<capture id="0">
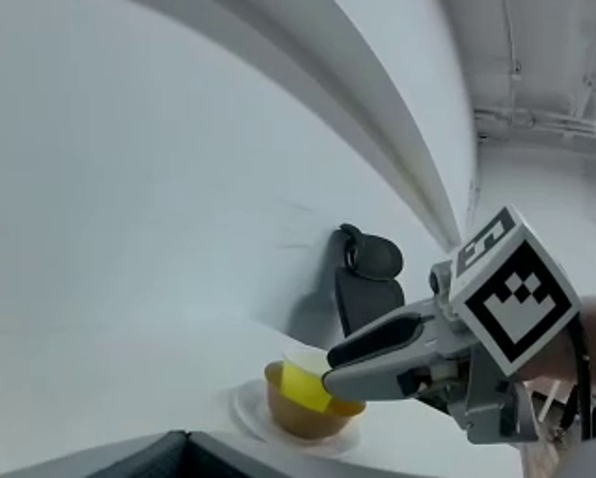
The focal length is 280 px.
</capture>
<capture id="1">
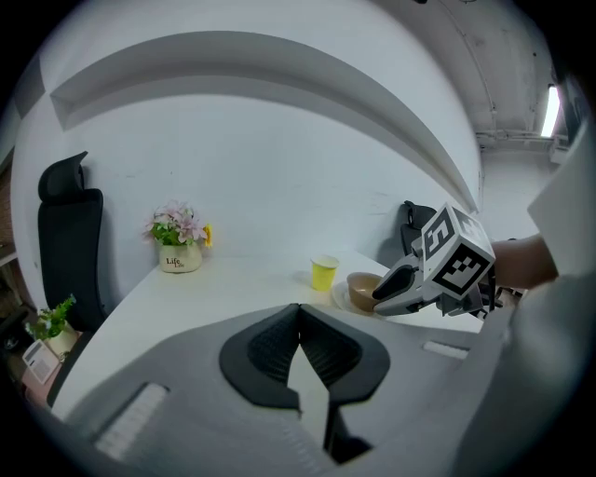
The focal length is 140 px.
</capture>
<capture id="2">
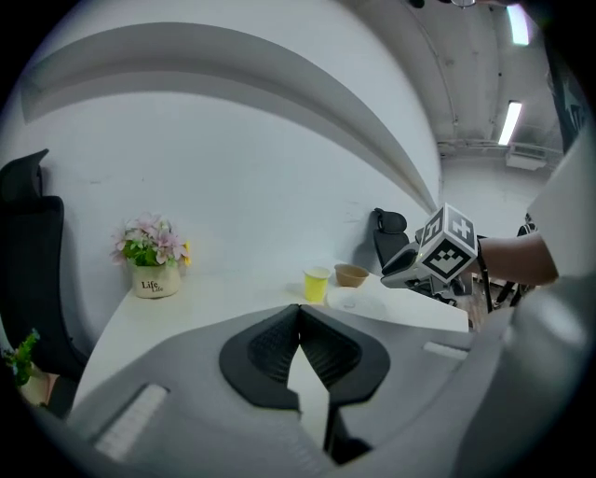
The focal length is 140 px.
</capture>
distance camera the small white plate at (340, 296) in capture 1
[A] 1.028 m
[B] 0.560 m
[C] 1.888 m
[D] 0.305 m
[D] 0.305 m
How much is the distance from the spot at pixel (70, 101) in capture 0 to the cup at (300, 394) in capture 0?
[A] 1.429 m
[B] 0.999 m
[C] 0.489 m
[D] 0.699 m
[C] 0.489 m
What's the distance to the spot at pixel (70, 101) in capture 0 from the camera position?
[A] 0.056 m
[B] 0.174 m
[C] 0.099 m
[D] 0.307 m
[D] 0.307 m
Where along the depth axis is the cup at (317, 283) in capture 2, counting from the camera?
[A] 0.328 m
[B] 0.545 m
[A] 0.328 m
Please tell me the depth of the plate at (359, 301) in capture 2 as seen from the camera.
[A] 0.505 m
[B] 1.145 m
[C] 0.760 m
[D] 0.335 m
[D] 0.335 m
